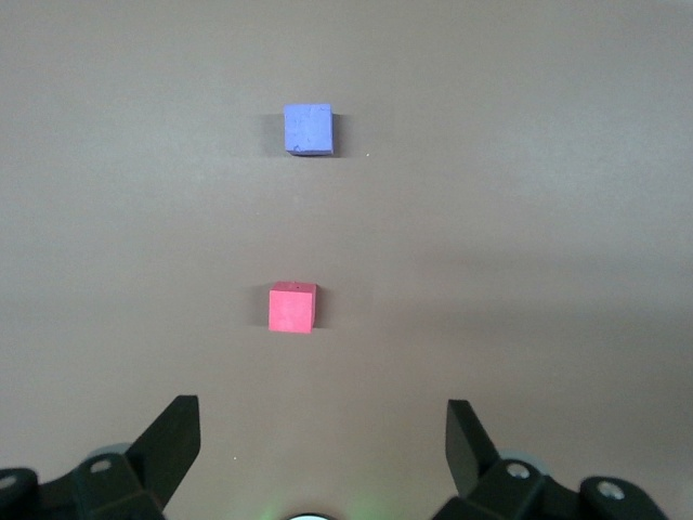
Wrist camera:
The point at 308,373 is how far from the camera in inches? Tell me briefly.
Answer:
Roughly 26.2 inches.
Please verify whether the lens is less than 40 inches from the point at 243,153. (yes/no)
Answer:
yes
How far is the point at 53,83 from where the picture was taken in inches? Tell me briefly.
Answer:
Looks like 23.4 inches.
At what distance from the camera does the point at 517,392 appear in inches? Tell me briefly.
Answer:
It's about 26.4 inches away.
Checking: how far is the point at 243,153 from the point at 517,392 in inches? Tell me briefly.
Answer:
Somewhere around 22.2 inches.
How much distance separates the camera from the point at 112,339 in inches? Tell me briefly.
Answer:
The point at 112,339 sits about 25.9 inches away.
Please compute the straight-line distance between the point at 376,390 and the point at 497,418. Give it in inches. Tell me briefly.
Answer:
The distance is about 8.0 inches.
